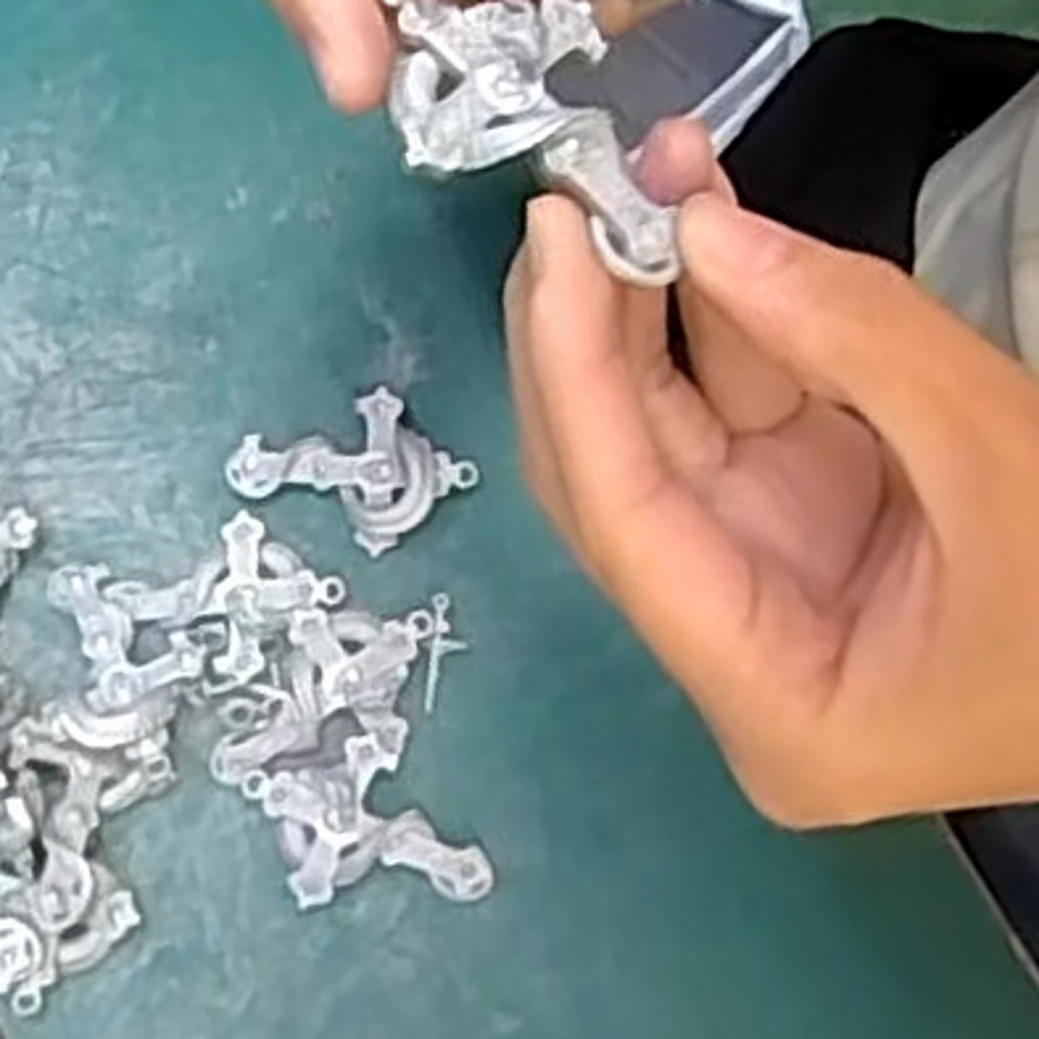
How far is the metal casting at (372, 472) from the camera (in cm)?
35.5
